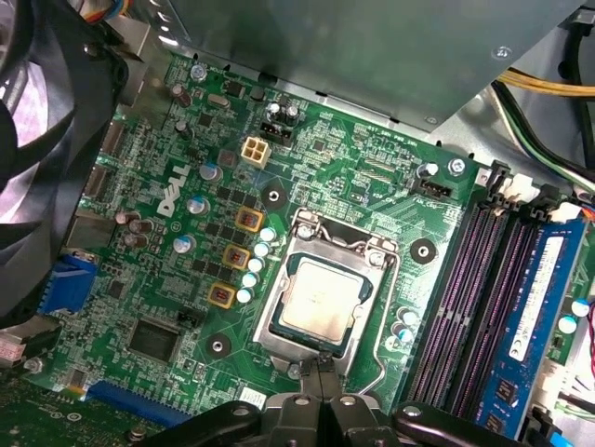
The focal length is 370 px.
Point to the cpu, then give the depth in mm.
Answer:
(325, 299), 167 mm

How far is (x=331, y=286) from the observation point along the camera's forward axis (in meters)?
0.168

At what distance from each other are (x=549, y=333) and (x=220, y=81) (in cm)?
18.0

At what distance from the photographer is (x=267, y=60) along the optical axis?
0.173 metres

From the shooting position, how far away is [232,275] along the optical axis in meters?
0.173

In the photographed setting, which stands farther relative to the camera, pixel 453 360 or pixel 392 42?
pixel 453 360

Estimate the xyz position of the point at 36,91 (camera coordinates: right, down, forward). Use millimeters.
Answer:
(-85, -44, 118)

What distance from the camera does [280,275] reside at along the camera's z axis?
170 mm

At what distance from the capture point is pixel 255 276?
0.169m

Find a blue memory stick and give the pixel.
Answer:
(541, 316)

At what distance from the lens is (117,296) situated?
0.571 feet

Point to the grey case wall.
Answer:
[372,47]

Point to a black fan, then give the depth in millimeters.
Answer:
(41, 140), 111 millimeters

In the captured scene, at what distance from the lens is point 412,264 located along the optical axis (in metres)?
0.175

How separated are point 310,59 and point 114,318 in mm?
150

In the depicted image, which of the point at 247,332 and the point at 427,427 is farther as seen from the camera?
the point at 247,332

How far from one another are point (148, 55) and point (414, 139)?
0.127 meters

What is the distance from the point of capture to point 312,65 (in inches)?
6.41

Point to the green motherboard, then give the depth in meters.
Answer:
(354, 177), 0.177 meters

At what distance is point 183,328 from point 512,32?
169 millimetres

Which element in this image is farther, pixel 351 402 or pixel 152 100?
pixel 152 100

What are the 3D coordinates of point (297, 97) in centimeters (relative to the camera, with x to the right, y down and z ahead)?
(0.0, -6.4, 17.9)

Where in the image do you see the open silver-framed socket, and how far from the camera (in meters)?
[379,254], 0.173 meters
